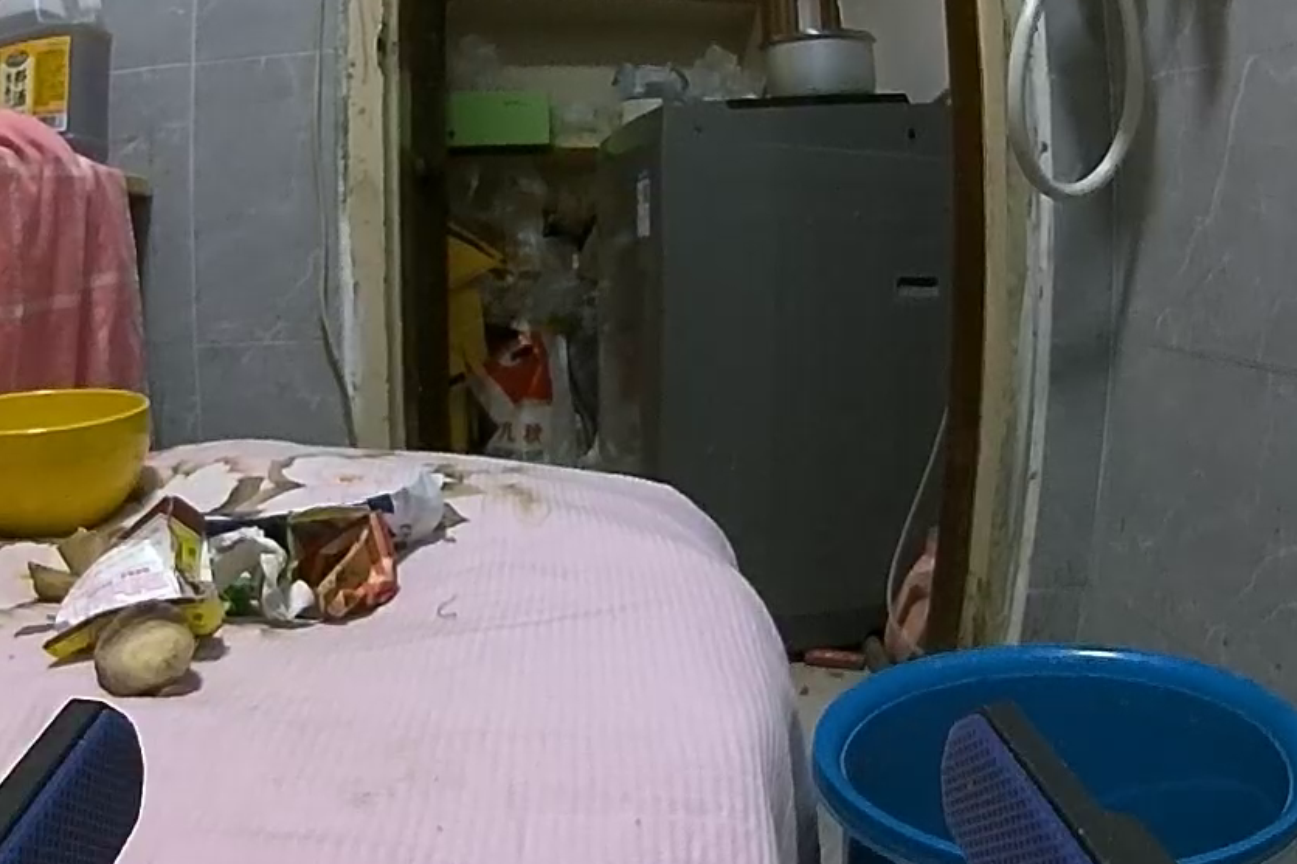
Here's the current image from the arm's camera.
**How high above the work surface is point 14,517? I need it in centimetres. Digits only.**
0.0

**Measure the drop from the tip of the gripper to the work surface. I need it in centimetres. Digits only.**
9.4

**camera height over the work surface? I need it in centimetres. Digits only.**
16.1

